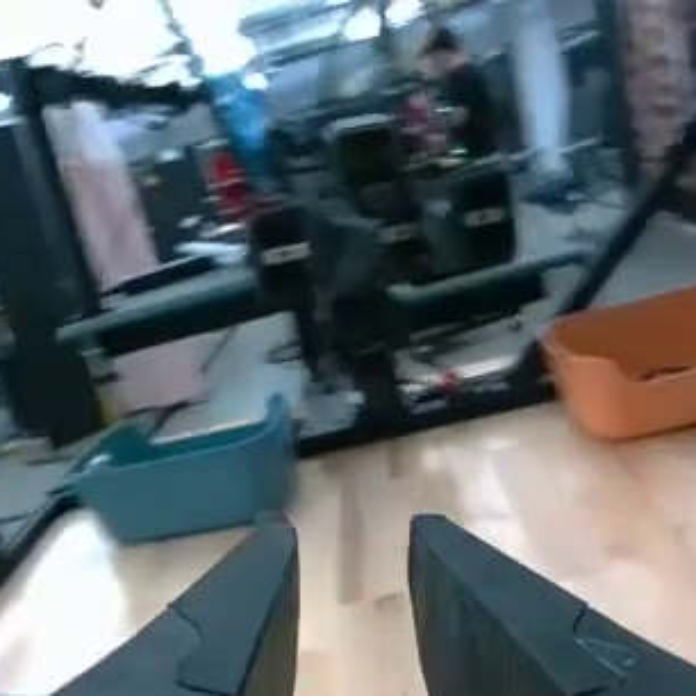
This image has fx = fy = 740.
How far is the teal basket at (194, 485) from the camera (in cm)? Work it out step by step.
True size: about 19.7 cm
Opposite edges: (75, 494), (294, 454)
Size in pixels = sqrt((294 - 75)^2 + (494 - 454)^2) = 223 px
Distance from the camera = focal length * true size / size in pixels = 740 * 19.7 / 223 = 65.4 cm
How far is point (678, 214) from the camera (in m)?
0.67
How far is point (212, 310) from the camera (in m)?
1.11
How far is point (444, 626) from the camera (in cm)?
8.7
